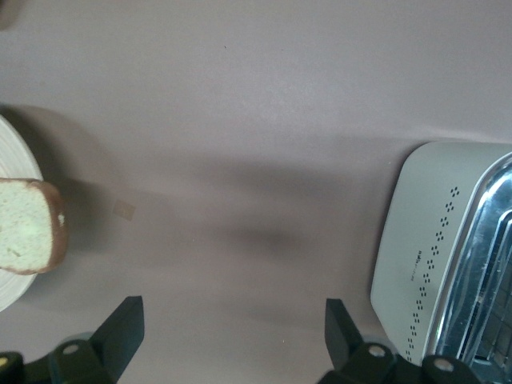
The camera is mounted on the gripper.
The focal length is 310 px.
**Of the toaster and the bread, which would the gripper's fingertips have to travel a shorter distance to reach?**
toaster

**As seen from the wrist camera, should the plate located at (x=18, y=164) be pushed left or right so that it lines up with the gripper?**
right

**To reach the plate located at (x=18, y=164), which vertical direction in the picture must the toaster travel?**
up

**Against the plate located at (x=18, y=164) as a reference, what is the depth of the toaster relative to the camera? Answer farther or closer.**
closer

